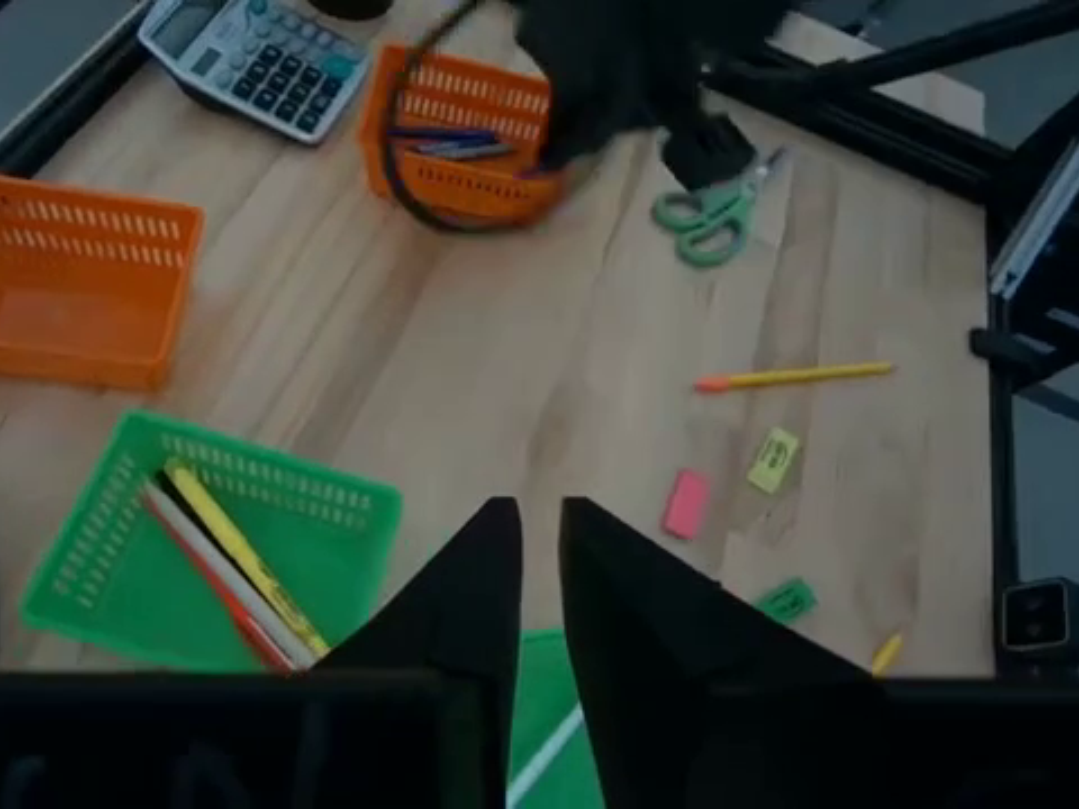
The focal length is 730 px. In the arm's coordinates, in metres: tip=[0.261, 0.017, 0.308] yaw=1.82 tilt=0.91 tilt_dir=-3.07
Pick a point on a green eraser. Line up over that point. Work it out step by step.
Green eraser: at (799, 603)
Going straight down, the gripper lands at: (372, 759)
Gap right in the picture ≈ 0.262 m
Gap up in the picture ≈ 0.093 m
Picture right, in the arm's axes = (cos(yaw), sin(yaw)) = (cos(1.82), sin(1.82)) = (-0.247, 0.969)
Picture up, in the arm's axes = (-sin(yaw), cos(yaw)) = (-0.969, -0.247)
Move = gap right × picture right + gap up × picture up = 0.262 × (-0.247, 0.969) + 0.093 × (-0.969, -0.247) = (-0.155, 0.231) m
Goal = tip + move = (0.261, 0.017) + (-0.155, 0.231) = (0.106, 0.248) m
Distance to move = √((-0.155)² + 0.231²) = 0.278 m
Lined up before moving (within 0.02 m)? 0.278 ≥ 0.02, so no
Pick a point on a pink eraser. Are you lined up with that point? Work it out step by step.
Pink eraser: at (688, 493)
Going straight down, the gripper lands at: (372, 759)
Gap right in the picture ≈ 0.196 m
Gap up in the picture ≈ 0.164 m
Picture right, in the arm's axes = (cos(yaw), sin(yaw)) = (cos(1.82), sin(1.82)) = (-0.247, 0.969)
Picture up, in the arm's axes = (-sin(yaw), cos(yaw)) = (-0.969, -0.247)
Move = gap right × picture right + gap up × picture up = 0.196 × (-0.247, 0.969) + 0.164 × (-0.969, -0.247) = (-0.207, 0.149) m
Goal = tip + move = (0.261, 0.017) + (-0.207, 0.149) = (0.054, 0.166) m
Distance to move = √((-0.207)² + 0.149²) = 0.255 m
Lined up (within 0.02 m)? 0.255 ≥ 0.02, so no
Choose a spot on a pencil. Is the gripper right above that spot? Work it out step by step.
Pencil: at (718, 383)
Going straight down, the gripper lands at: (372, 759)
Gap right in the picture ≈ 0.229 m
Gap up in the picture ≈ 0.249 m
Picture right, in the arm's axes = (cos(yaw), sin(yaw)) = (cos(1.82), sin(1.82)) = (-0.247, 0.969)
Picture up, in the arm's axes = (-sin(yaw), cos(yaw)) = (-0.969, -0.247)
Move = gap right × picture right + gap up × picture up = 0.229 × (-0.247, 0.969) + 0.249 × (-0.969, -0.247) = (-0.298, 0.160) m
Goal = tip + move = (0.261, 0.017) + (-0.298, 0.160) = (-0.037, 0.177) m
Distance to move = √((-0.298)² + 0.160²) = 0.338 m
Lined up (within 0.02 m)? 0.338 ≥ 0.02, so no
